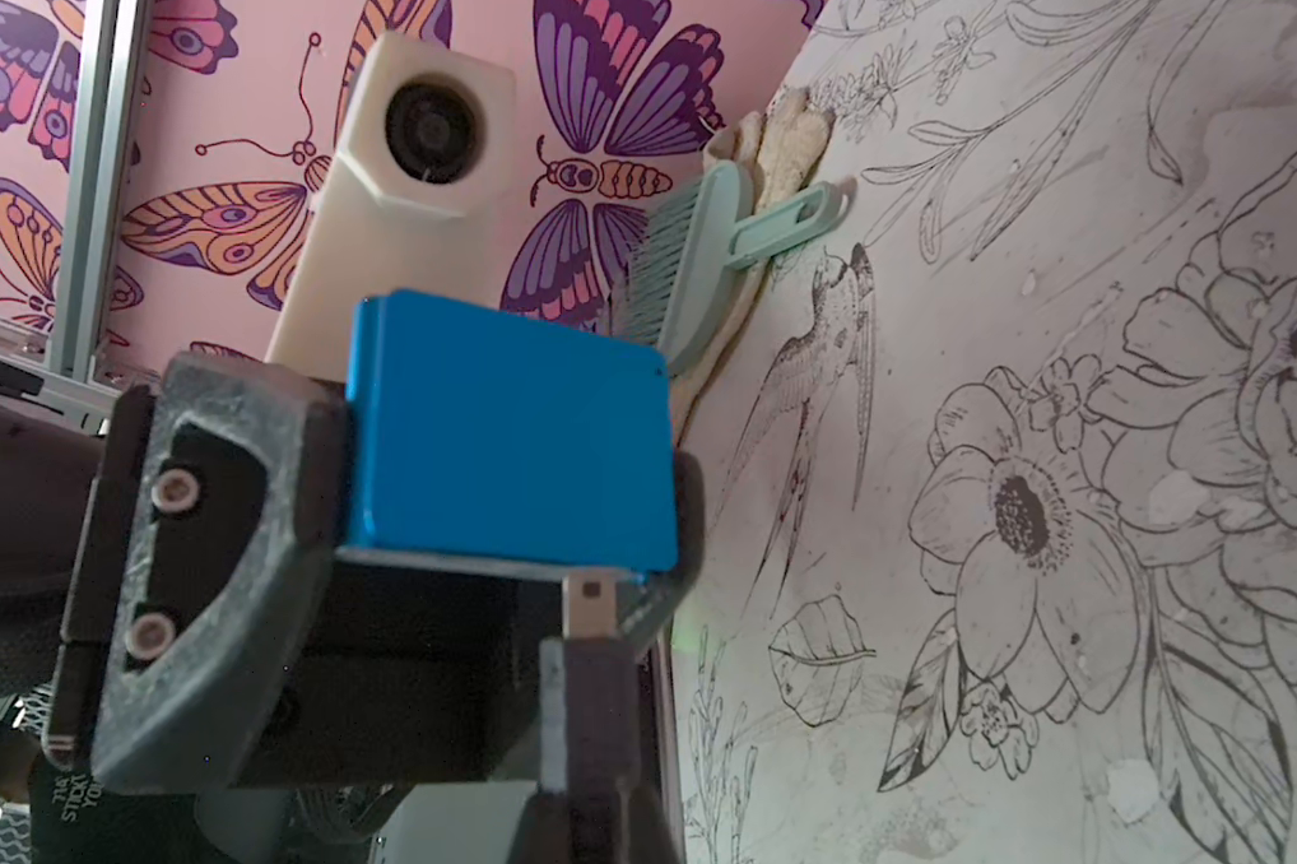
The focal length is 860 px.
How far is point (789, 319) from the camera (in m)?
0.388
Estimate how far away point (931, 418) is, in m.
0.273
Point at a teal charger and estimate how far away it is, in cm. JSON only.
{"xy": [511, 418], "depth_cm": 9.9}
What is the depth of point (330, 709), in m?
0.150
